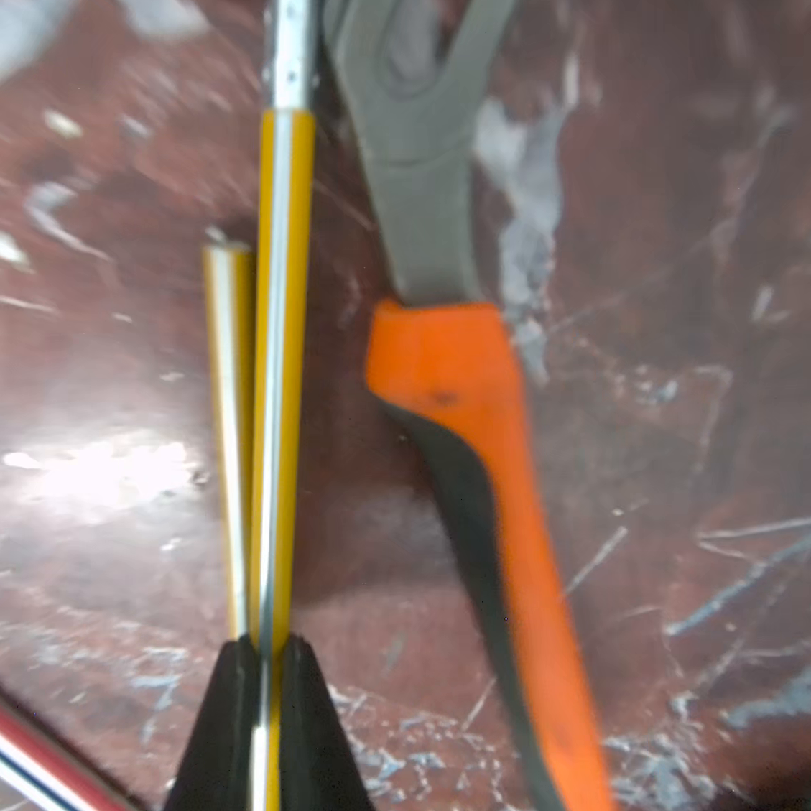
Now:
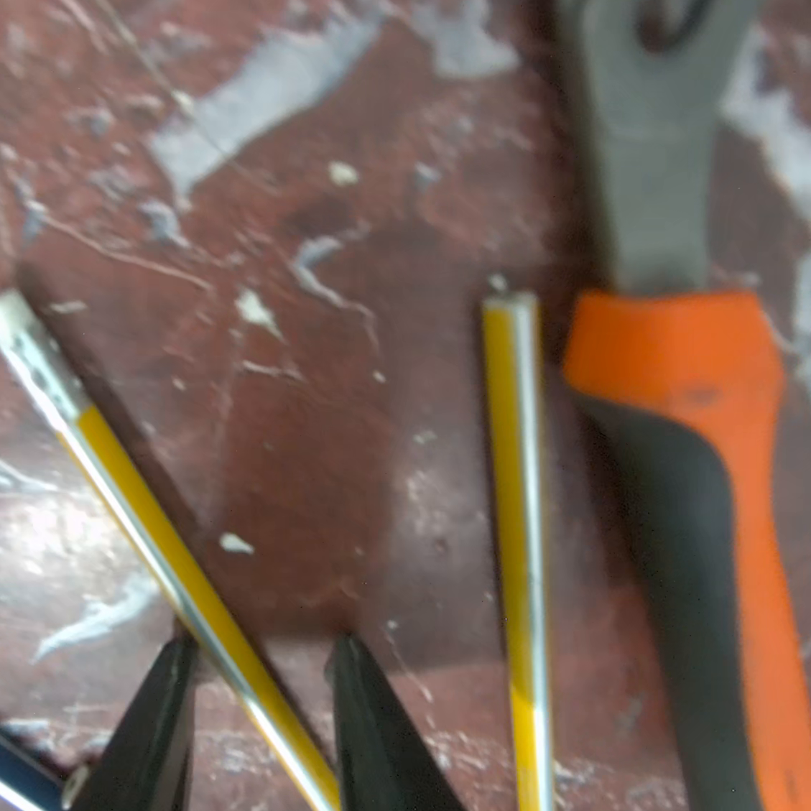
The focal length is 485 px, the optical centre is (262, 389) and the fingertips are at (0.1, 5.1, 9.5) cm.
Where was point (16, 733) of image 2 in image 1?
out of view
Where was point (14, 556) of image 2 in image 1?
out of view
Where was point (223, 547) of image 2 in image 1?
[13, 464]
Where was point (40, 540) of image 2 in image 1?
out of view
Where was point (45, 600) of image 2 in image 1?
out of view
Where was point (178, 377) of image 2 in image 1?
out of view
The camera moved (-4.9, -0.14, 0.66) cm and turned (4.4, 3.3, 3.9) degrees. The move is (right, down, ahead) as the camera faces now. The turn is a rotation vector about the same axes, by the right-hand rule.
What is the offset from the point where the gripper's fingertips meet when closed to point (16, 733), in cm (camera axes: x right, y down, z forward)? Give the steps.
In image 1: out of view, so can't triangulate
Depth ≈ 10.5 cm
Right of the camera ≈ -5.3 cm
Down from the camera ≈ 7.0 cm
Offset = (right, down, depth) - fingertips = (-5.3, 7.0, 10.5) - (0.1, 5.1, 9.5) = (-5.4, 1.9, 1.0) cm
Between the fingers? no
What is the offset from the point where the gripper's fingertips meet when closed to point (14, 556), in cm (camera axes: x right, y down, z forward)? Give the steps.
In image 1: out of view, so can't triangulate
Depth ≈ 9.0 cm
Right of the camera ≈ -4.6 cm
Down from the camera ≈ 2.9 cm
Offset = (right, down, depth) - fingertips = (-4.6, 2.9, 9.0) - (0.1, 5.1, 9.5) = (-4.7, -2.2, -0.5) cm
Between the fingers? no
